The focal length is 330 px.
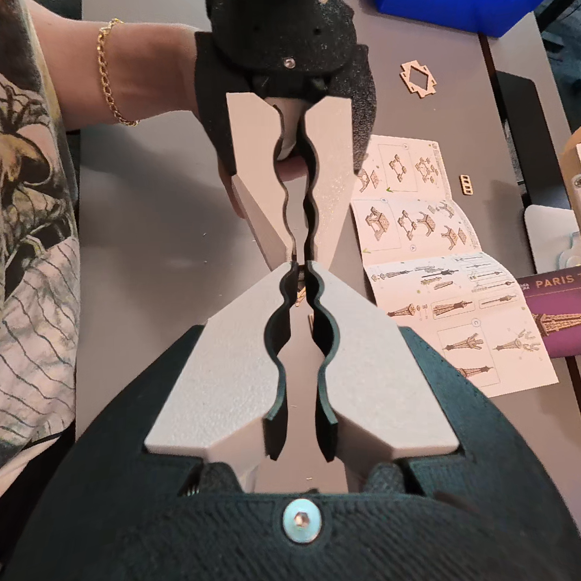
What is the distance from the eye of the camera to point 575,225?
51.2cm

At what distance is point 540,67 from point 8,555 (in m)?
0.981

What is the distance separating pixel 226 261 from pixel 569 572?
30.6 centimetres

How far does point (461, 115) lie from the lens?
490 mm

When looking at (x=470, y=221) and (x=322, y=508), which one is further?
(x=470, y=221)

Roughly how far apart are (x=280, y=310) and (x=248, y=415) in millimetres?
38

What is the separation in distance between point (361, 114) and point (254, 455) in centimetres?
16.5

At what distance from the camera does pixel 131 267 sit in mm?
297

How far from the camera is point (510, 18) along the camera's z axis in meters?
0.527

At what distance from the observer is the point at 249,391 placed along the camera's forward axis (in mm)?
75

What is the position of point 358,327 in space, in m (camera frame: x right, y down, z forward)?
(0.020, 0.011, 0.093)

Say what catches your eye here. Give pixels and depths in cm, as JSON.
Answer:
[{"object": "grey table", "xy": [148, 198], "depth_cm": 31.6}, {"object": "instruction sheet", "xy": [456, 282], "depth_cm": 36.2}]

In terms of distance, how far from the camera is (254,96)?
160 mm

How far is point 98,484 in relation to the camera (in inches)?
2.31

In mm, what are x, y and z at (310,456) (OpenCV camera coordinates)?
(19, 157, 305)

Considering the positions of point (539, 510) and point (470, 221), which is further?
point (470, 221)

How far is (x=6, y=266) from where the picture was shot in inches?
7.84
